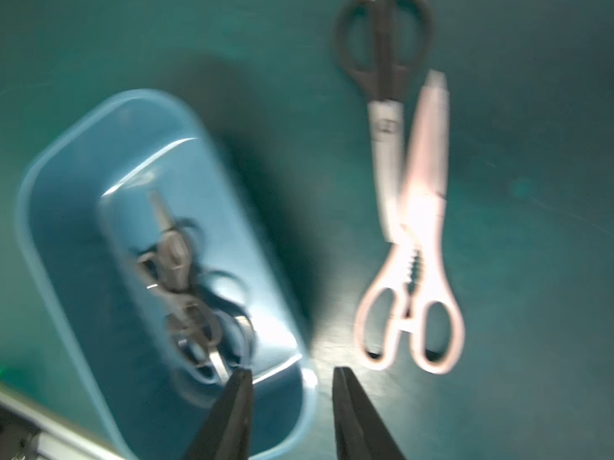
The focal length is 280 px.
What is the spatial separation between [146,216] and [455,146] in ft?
0.855

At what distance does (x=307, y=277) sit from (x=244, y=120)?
13.4 centimetres

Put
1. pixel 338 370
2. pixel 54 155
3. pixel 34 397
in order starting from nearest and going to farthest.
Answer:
1. pixel 338 370
2. pixel 54 155
3. pixel 34 397

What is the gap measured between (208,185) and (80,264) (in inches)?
4.93

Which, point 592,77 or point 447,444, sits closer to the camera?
point 592,77

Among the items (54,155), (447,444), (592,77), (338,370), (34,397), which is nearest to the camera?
(338,370)

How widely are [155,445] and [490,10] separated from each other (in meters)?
0.389

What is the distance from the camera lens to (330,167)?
0.759ft

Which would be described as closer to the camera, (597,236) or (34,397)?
(597,236)

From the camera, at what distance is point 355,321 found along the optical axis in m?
0.237

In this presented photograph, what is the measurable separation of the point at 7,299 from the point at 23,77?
218 mm

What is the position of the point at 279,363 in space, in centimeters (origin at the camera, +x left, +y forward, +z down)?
(2.5, 24.1, 10.7)

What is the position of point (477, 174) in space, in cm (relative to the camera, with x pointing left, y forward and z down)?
(-12.3, 22.4, -3.8)

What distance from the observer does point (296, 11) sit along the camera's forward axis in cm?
22.7

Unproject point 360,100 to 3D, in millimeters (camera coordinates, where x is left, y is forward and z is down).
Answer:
(-40, 227, -94)

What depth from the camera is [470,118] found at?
222 mm

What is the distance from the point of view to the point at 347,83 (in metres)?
0.228

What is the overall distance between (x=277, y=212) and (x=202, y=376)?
156 millimetres

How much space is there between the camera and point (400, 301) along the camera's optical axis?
0.230 metres

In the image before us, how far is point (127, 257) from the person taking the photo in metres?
0.252

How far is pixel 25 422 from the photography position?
0.273 m

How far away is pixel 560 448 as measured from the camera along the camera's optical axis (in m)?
0.229
